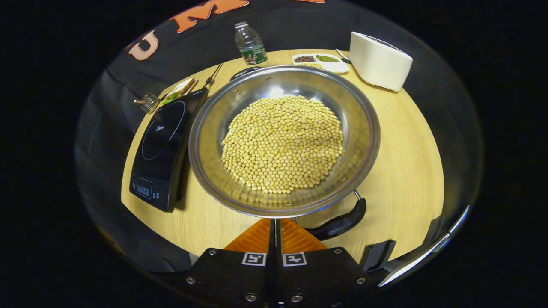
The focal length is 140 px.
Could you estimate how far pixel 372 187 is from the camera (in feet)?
0.53

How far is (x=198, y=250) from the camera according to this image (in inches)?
6.94

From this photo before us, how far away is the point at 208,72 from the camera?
45.9 cm

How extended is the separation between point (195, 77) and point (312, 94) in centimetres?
61.6

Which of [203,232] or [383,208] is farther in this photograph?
[203,232]

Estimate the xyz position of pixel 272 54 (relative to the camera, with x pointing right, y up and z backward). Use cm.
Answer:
(-0.9, 48.6, -41.5)

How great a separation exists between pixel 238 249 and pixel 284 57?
582 millimetres

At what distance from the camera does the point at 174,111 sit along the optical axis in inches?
10.75

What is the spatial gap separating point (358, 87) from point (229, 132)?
0.32 metres

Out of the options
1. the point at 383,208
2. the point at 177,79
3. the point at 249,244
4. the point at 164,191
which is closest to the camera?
the point at 249,244

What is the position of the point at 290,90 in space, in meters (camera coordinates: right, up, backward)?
(0.028, 0.128, -0.208)

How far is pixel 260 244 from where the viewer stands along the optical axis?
8.3 cm

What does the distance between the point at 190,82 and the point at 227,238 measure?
1.947 ft

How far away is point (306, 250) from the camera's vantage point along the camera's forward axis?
0.241 feet

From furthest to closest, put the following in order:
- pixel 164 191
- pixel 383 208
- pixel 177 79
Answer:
1. pixel 177 79
2. pixel 164 191
3. pixel 383 208

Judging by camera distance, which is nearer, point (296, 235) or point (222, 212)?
point (296, 235)

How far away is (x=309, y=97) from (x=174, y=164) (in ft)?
0.90

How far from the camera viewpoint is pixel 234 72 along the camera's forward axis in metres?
0.39

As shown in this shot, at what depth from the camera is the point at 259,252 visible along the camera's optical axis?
0.07 metres

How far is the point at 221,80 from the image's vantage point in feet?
1.25

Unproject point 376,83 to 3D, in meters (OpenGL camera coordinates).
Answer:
(0.251, 0.207, -0.217)

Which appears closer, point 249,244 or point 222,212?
point 249,244

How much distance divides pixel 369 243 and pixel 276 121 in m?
0.26
